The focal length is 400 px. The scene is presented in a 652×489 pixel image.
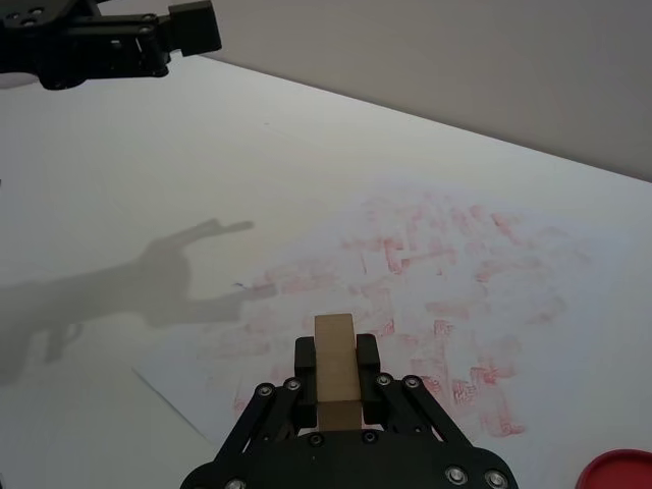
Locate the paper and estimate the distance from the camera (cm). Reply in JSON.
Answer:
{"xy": [459, 256], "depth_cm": 29.9}

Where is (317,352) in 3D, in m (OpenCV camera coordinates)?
(-0.003, 0.044, 0.161)

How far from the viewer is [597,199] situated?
0.348 meters

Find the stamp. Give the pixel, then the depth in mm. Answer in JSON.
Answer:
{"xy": [336, 373], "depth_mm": 154}

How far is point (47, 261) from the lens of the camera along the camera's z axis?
0.306 metres

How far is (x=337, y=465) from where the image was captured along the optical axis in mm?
100

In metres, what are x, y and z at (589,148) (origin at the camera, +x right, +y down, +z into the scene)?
(0.261, -0.095, 0.392)

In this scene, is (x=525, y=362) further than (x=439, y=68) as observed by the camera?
No

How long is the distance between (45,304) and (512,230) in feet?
1.141

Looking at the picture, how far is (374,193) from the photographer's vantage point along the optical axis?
1.210 ft

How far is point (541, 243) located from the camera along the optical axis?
306mm

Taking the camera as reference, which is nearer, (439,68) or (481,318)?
(481,318)

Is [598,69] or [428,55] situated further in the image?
[428,55]

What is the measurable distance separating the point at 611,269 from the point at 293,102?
1.402 feet

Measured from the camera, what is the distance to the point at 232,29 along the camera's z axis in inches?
26.60

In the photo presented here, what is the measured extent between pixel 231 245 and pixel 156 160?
187 mm

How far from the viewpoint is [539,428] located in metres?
0.200

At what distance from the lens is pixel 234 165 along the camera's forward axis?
0.422 m

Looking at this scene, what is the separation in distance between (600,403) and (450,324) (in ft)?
0.280
